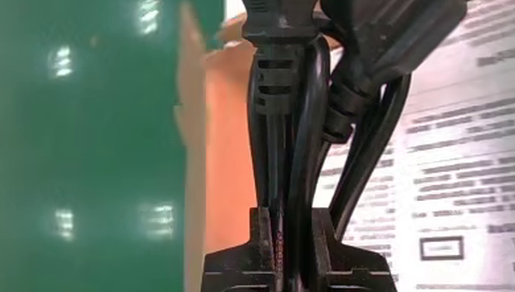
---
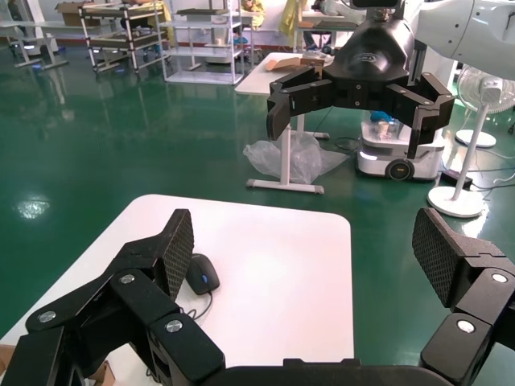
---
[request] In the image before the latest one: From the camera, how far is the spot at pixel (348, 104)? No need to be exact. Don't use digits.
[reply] One hundred forty-nine millimetres.
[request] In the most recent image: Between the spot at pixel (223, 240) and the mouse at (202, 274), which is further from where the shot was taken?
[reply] The spot at pixel (223, 240).
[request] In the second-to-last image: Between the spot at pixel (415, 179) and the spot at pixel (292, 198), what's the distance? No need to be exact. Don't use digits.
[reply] One hundred twelve millimetres.
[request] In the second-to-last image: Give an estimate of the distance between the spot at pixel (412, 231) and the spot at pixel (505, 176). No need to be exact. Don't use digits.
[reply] Forty-five millimetres.
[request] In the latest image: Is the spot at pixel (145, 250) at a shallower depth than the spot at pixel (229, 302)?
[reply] Yep.
